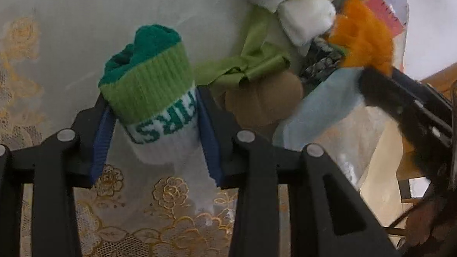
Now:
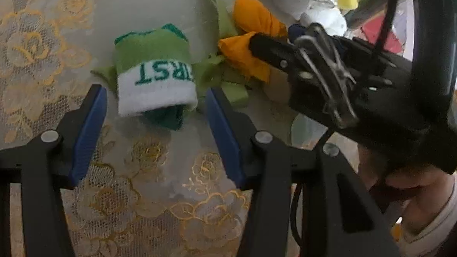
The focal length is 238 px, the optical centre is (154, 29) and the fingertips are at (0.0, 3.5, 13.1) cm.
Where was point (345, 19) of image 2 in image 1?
[333, 5]
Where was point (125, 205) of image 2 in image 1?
[88, 230]
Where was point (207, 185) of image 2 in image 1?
[173, 209]
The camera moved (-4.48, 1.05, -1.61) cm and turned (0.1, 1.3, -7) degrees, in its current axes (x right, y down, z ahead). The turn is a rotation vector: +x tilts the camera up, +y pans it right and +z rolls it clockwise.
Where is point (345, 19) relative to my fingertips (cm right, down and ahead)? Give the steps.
Match in image 1: (333, 5)
Lens distortion: too large to triangulate
Estimated depth ≈ 22.8 cm
Right of the camera ≈ 24.2 cm
Down from the camera ≈ -1.3 cm
From the fingertips = (right, down, depth) − fingertips = (24.2, -1.3, 22.8) − (0.0, 3.5, 13.1) = (24.2, -4.8, 9.7) cm
Between the fingers? no
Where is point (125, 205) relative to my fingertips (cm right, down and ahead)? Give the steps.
Match in image 1: (88, 230)
Lens distortion: too large to triangulate
Estimated depth ≈ 13.0 cm
Right of the camera ≈ -1.9 cm
Down from the camera ≈ 12.1 cm
From the fingertips = (right, down, depth) − fingertips = (-1.9, 12.1, 13.0) − (0.0, 3.5, 13.1) = (-1.9, 8.6, -0.1) cm
Between the fingers? no
